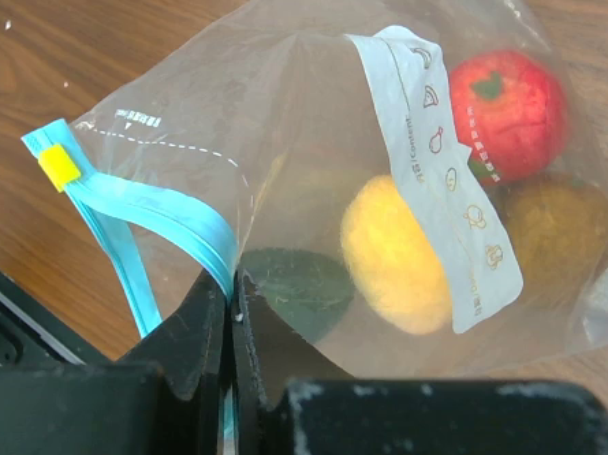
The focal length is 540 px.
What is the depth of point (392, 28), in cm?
31.9
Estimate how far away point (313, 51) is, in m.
0.338
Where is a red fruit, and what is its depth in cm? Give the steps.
Location: (506, 100)
Opposite edges: (497, 50), (523, 178)
Span in pixels = √((523 − 497)² + (178 − 50)²) = 131 px
True span ≈ 7.2 cm
Depth = focal length × true span / span in pixels = 540 × 7.2 / 131 = 29.7 cm
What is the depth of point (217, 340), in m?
0.093
